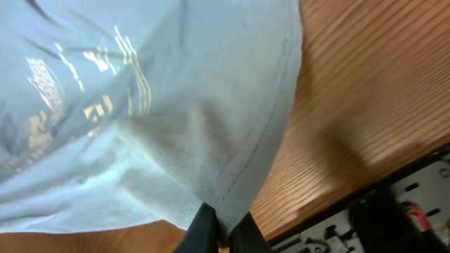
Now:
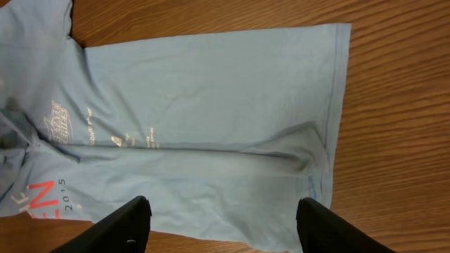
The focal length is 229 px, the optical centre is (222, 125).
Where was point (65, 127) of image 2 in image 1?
[48, 75]
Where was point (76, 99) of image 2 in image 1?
[43, 43]
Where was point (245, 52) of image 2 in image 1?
out of view
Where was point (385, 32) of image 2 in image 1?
out of view
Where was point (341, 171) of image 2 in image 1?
out of view
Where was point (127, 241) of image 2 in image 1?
on the gripper
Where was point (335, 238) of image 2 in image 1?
on the gripper
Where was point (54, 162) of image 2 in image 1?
[55, 114]
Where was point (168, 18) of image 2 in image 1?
out of view
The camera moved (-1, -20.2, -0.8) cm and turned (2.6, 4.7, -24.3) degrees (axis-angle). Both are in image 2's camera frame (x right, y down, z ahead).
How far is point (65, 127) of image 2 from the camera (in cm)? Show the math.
In image 1: (48, 75)
Lens distortion: small
With the camera's turn undone = (48, 75) rotated by (-2.6, -4.7, 24.3) degrees = (57, 9)
Shift in y = 9 - 127 = -118 px
Pixels from centre = 9 - 125 = -116 px
Depth = (focal length * move down - pixels from centre * move ahead) / shift = (229 * (-20.2) - (-116) * (-0.8)) / (-118) = (-4625.8 - 92.8) / (-118) = -4718.6 / (-118) = 40.0 cm
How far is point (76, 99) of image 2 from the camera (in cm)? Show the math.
In image 1: (43, 43)
Lens distortion: small
With the camera's turn undone = (43, 43) rotated by (-2.6, -4.7, 24.3) degrees = (67, -23)
Shift in y = -23 - 99 = -122 px
Pixels from centre = -23 - 125 = -148 px
Depth = (focal length * move down - pixels from centre * move ahead) / shift = (229 * (-20.2) - (-148) * (-0.8)) / (-122) = (-4625.8 - 118.4) / (-122) = -4744.2 / (-122) = 38.9 cm
